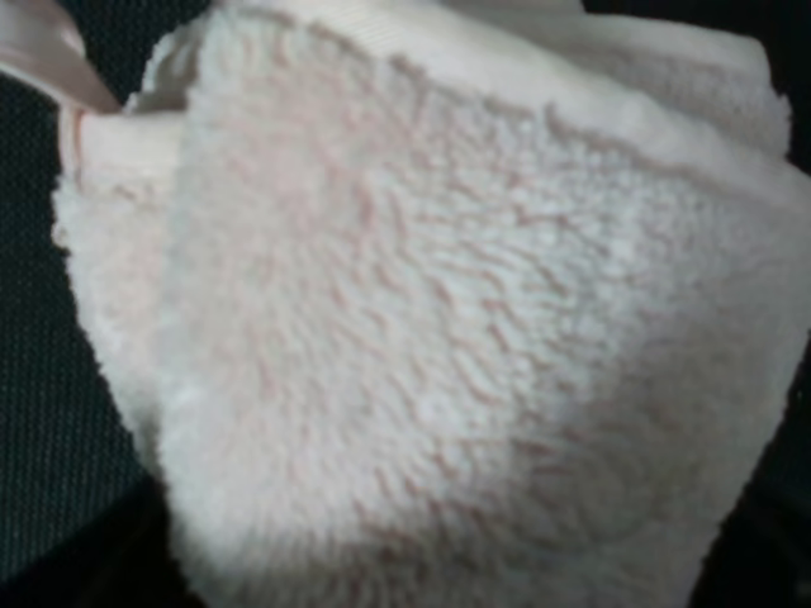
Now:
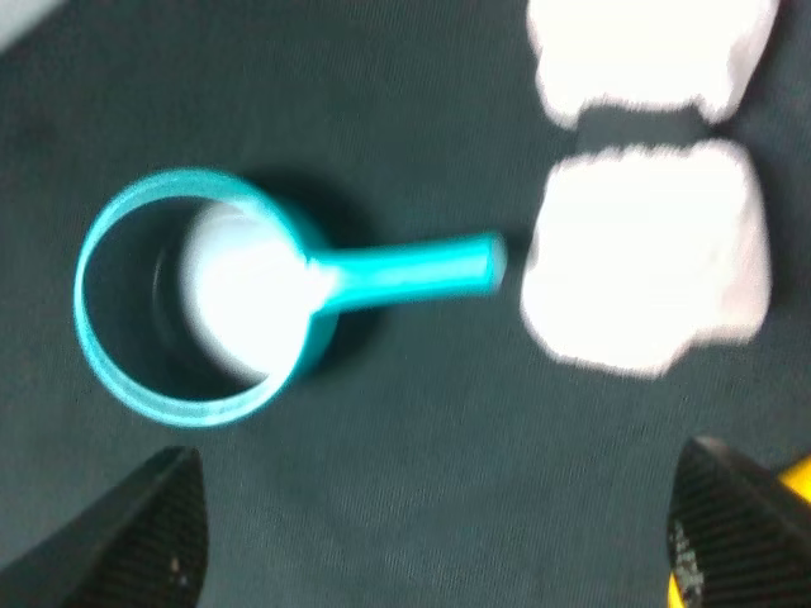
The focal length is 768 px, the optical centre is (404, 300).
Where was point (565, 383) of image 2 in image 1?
out of view
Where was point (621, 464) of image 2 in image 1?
out of view
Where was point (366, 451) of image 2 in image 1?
out of view
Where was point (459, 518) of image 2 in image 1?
out of view
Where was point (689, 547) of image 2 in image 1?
on the gripper
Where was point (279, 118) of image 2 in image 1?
out of view
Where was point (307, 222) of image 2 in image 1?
out of view
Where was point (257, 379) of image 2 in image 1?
out of view
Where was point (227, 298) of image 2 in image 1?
out of view
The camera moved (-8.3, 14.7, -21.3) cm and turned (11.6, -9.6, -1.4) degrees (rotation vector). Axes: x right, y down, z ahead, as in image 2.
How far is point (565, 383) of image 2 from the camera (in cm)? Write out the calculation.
In image 1: out of view, so can't triangulate
Depth ≈ 36.8 cm
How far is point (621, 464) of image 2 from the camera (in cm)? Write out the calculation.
In image 1: out of view, so can't triangulate
Depth ≈ 36.5 cm
